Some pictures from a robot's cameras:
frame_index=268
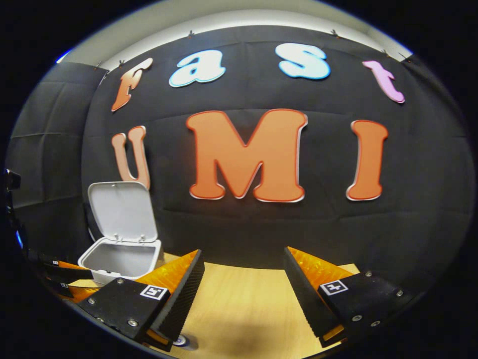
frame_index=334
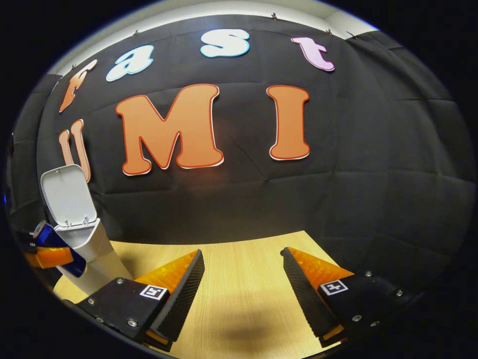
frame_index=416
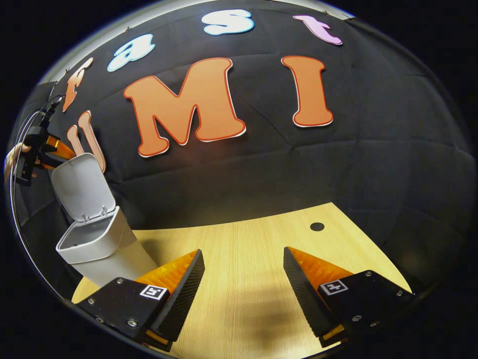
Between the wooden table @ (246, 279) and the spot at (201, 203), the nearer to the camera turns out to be the wooden table @ (246, 279).
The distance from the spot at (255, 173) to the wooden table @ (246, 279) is 15 inches.
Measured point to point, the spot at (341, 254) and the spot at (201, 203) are 21 inches apart.
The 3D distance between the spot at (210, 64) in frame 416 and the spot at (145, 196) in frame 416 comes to 24 inches.
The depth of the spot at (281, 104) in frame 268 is 16 inches.
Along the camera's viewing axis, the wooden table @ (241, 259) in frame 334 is 21 inches out.
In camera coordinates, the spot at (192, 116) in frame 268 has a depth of 18 inches.
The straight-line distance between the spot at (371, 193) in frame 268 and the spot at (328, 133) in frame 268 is 10 inches.
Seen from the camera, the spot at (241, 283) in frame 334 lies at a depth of 16 inches.
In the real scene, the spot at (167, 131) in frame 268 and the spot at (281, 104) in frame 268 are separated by 15 inches, point to point.
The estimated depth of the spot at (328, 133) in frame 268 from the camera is 16 inches.
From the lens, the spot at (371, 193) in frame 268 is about 15 inches away.
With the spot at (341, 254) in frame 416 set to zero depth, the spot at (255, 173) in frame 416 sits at 8 inches.
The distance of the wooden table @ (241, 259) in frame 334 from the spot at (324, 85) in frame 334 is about 34 inches.
